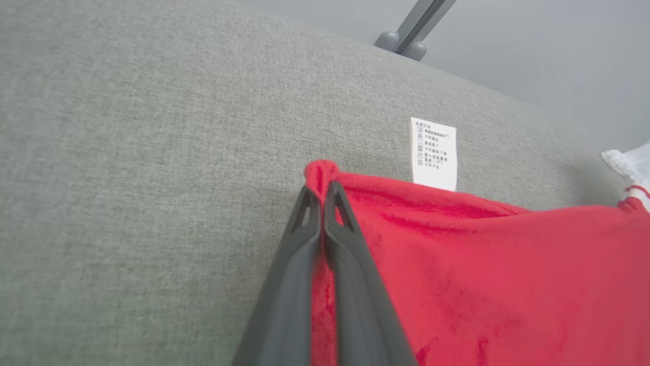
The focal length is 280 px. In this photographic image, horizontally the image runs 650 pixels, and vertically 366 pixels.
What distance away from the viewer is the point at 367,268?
68mm

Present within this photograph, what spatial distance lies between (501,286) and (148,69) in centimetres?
22.2

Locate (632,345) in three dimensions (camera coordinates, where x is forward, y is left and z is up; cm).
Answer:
(16.4, -19.4, -10.3)

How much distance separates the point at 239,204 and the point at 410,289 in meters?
0.088

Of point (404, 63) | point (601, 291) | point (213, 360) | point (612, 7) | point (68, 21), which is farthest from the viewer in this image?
point (612, 7)

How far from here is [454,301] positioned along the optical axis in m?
0.137

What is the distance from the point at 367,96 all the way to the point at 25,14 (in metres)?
0.203

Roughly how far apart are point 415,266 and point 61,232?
0.485 ft

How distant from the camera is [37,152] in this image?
108mm

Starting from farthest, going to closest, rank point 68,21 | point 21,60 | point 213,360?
point 68,21
point 21,60
point 213,360

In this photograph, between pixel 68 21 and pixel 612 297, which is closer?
pixel 68 21

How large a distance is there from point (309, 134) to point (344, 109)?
0.126ft

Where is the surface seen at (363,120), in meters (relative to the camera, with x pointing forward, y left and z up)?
(0.186, -0.026, 0.042)

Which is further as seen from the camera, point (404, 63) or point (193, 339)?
point (404, 63)

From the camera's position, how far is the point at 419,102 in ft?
0.735

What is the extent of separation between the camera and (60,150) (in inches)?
4.39

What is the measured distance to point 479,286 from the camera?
0.470 ft

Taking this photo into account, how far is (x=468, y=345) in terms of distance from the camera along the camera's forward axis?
12.9cm

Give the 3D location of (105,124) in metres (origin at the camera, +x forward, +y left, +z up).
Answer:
(0.123, 0.099, 0.026)

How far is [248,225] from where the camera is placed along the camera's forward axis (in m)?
0.125

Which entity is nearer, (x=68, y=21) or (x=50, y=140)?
(x=50, y=140)

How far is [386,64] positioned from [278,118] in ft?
0.431

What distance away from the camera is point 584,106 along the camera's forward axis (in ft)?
2.301
